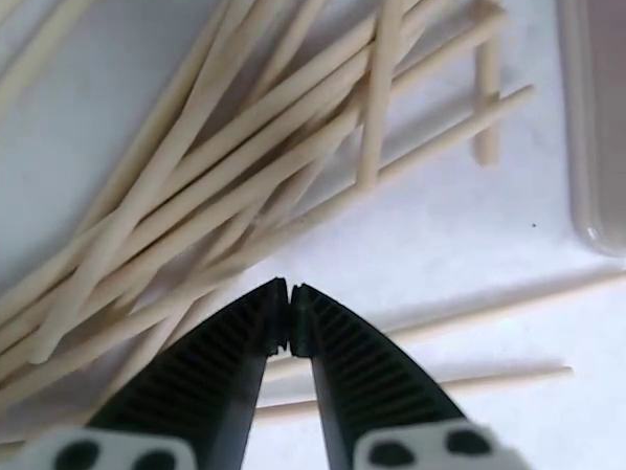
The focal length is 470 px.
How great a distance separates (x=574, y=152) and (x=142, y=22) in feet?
0.44

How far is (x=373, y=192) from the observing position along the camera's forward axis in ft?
0.47

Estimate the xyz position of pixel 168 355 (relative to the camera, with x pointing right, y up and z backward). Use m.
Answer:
(-0.031, -0.026, -0.101)

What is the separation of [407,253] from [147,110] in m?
0.09

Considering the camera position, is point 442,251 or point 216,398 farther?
point 442,251

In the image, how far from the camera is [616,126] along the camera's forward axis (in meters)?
0.14

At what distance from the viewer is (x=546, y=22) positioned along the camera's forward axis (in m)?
0.14

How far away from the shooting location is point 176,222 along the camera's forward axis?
0.431 feet

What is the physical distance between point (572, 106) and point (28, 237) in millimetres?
164

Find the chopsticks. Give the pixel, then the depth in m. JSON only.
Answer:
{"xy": [236, 196], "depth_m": 0.131}

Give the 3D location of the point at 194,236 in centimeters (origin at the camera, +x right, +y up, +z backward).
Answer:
(-3.3, 0.0, -13.0)

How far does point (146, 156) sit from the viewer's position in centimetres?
12.7

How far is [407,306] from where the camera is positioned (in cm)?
15.1

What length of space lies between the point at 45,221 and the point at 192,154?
0.144ft

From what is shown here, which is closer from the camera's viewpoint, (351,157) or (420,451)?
(420,451)

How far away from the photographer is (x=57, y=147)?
12.6 centimetres

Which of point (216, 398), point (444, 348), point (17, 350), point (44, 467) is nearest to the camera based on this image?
point (44, 467)

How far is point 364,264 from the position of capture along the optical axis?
0.15m
